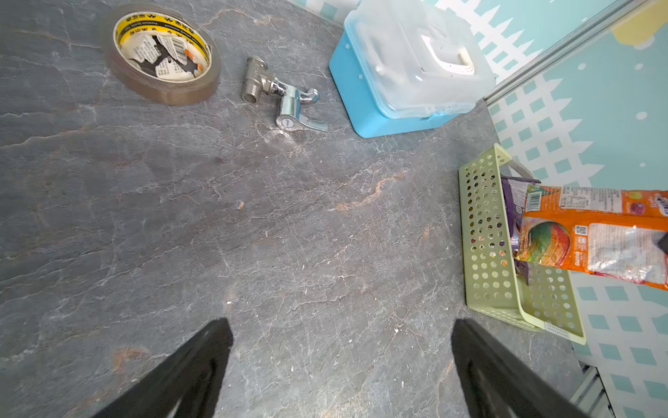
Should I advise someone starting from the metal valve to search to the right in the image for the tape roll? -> no
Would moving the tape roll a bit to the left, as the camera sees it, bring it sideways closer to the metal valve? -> no
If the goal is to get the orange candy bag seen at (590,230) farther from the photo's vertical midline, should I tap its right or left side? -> left
